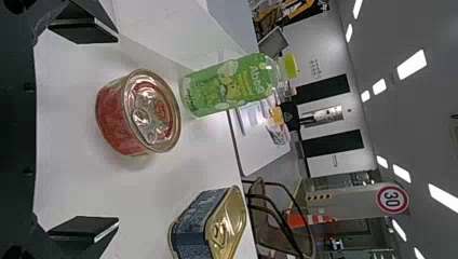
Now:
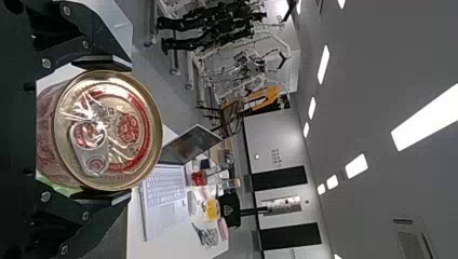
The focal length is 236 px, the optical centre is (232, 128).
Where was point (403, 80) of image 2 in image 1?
out of view
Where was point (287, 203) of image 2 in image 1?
[329, 113]
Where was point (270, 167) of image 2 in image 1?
[309, 80]
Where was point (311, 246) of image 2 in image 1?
[353, 151]
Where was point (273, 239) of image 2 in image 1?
[317, 146]
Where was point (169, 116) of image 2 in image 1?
hidden
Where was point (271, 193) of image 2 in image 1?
[312, 105]
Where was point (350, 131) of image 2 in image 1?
[406, 25]
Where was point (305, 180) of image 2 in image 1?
[347, 89]
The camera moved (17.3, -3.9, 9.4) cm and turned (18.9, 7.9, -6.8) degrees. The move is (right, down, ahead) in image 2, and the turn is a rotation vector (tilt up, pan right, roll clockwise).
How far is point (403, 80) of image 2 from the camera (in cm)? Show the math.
In image 1: out of view, so can't triangulate
Depth by eye ≈ 257.5 cm
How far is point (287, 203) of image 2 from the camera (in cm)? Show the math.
In image 1: (329, 113)
Lens distortion: small
Without the rotation = (329, 113) rotated by (-18.9, -7.9, 6.8) degrees = (292, 201)
Shift in x = 292 - 287 = 5 px, too small to triangulate
Depth by eye ≈ 637.9 cm
